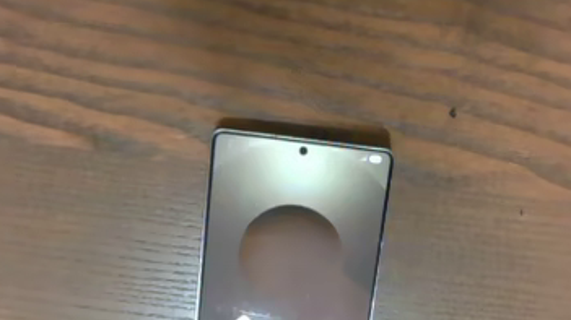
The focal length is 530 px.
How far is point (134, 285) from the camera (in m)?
0.235
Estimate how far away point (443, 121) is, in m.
0.231
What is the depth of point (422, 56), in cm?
22.5
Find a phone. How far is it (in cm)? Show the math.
Location: (296, 187)
Edges: (199, 301), (369, 318)
Size in pixels = sqrt((369 - 199)**2 + (318 - 301)**2) = 171 px
True size ~ 7.5 cm
Depth = focal length * true size / size in pixels = 530 * 7.5 / 171 = 23.2 cm
